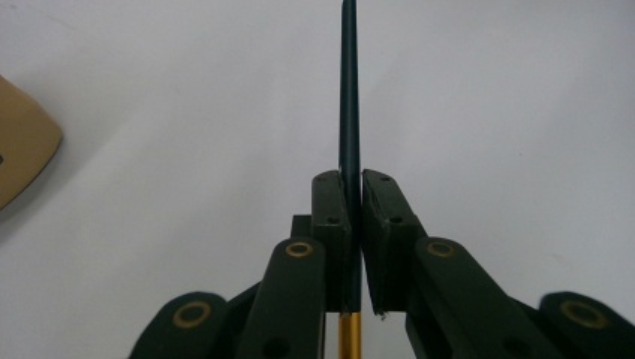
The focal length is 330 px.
Prompt: Is the slim dark pencil at pixel (348,112) more in the foreground than the spot at pixel (426,109)?
A. Yes
B. No
Response: A

Prompt: Can you tell me which is farther away, the spot at pixel (400,341) or the spot at pixel (523,150)?
A. the spot at pixel (523,150)
B. the spot at pixel (400,341)
Response: A

Prompt: distance camera the spot at pixel (38,166)
A. 6.3 inches
B. 11.8 inches
Response: A

Prompt: Can you tell how far the spot at pixel (307,204) is from the camera?
A. 2.8 inches
B. 6.4 inches
C. 4.3 inches
Response: B

Prompt: Can you tell how much farther the camera is from the spot at pixel (544,69) than from the spot at pixel (5,201)?
A. 0.7 inches
B. 1.1 inches
Response: B

Prompt: For the log: distance between the slim dark pencil at pixel (348,112) and the spot at pixel (307,204)?
A. 6.1 inches
B. 12.9 inches
C. 1.4 inches
D. 2.9 inches
Response: D

